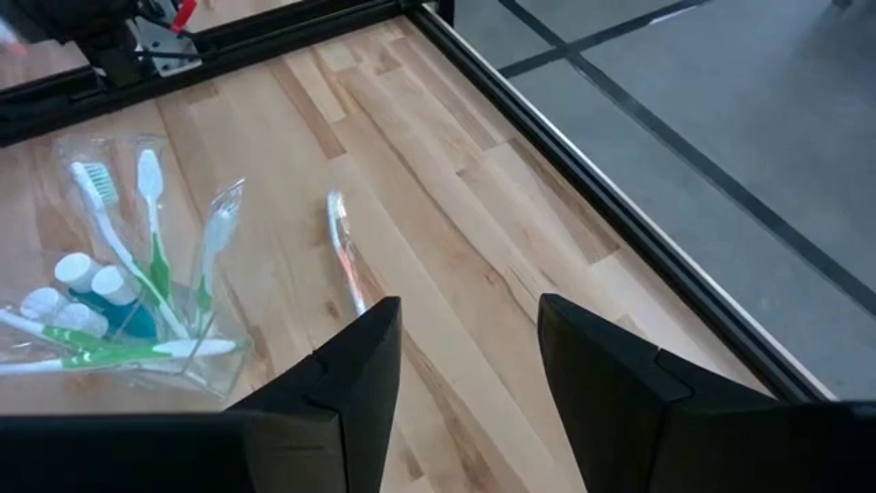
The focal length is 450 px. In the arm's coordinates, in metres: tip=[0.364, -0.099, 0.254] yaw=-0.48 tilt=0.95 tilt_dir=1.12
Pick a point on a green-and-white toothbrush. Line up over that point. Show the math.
Green-and-white toothbrush: pixel (151, 180)
Spot straight below the gripper: (461, 469)
Gap right in the picture: about -0.195 m
Gap up in the picture: about 0.144 m
Picture right, in the arm's axes = (cos(yaw), sin(yaw)) = (cos(-0.48), sin(-0.48)) = (0.887, -0.462)
Picture up, in the arm's axes = (-sin(yaw), cos(yaw)) = (0.462, 0.887)
Move = gap right * picture right + gap up * picture up = -0.195 * (0.887, -0.462) + 0.144 * (0.462, 0.887) = (-0.106, 0.218) m
New position = tip + move = (0.364, -0.099) + (-0.106, 0.218) = (0.258, 0.119) m
Length of the move = sqrt((-0.106)^2 + 0.218^2) = 0.242 m
Lined up before the move (within 0.02 m)? 0.242 >= 0.02, so no
